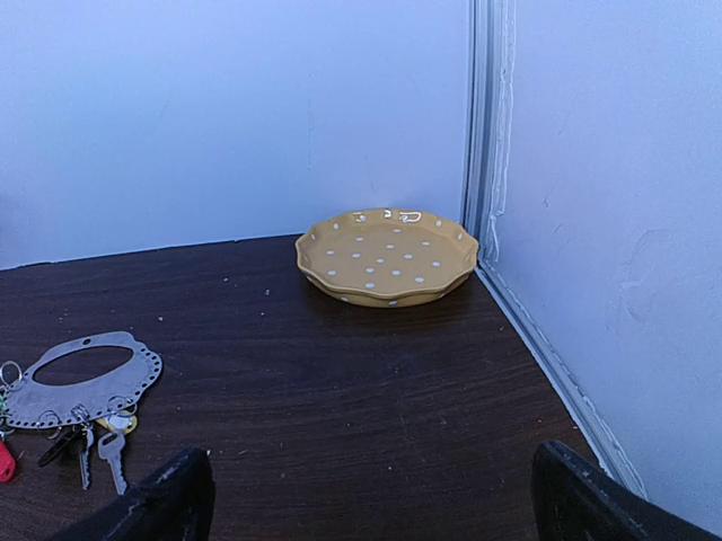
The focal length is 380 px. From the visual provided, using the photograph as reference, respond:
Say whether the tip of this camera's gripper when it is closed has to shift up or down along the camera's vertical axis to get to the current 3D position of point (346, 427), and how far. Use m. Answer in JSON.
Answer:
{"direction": "down", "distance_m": 0.051}

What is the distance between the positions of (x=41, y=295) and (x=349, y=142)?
449mm

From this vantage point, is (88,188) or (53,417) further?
(88,188)

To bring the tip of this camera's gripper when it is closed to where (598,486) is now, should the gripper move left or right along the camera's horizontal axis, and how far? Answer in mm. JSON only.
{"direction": "right", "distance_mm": 49}

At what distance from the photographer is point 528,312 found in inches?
15.65

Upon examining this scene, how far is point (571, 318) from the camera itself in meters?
0.319

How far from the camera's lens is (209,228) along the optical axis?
0.477 m

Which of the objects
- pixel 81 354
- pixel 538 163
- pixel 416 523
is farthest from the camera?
pixel 538 163

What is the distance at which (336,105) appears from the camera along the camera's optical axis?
42.7 centimetres

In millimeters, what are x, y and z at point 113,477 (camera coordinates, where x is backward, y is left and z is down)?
(-188, 166, 138)

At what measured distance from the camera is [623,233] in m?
0.245

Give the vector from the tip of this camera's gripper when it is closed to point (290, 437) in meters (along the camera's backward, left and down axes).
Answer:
(-0.137, 0.051, 0.056)

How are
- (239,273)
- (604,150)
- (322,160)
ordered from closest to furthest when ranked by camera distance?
(604,150) < (239,273) < (322,160)

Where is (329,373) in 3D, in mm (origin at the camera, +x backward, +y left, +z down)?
(-282, 27, 80)

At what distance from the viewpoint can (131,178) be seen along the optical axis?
427mm

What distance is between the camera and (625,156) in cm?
23.1

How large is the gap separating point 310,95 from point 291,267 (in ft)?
0.666

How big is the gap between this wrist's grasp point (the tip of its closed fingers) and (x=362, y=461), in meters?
0.138

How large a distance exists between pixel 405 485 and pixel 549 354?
17.3 centimetres

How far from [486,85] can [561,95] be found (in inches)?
5.25

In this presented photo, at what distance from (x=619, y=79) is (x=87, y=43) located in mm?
565

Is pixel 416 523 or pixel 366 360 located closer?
pixel 416 523

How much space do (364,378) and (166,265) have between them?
302mm

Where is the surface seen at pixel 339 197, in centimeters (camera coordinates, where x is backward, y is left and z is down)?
(-48.3, 3.4, -8.9)

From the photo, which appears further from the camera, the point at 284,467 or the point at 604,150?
the point at 604,150

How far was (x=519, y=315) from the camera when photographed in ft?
1.127

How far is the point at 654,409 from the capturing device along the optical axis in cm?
20.6
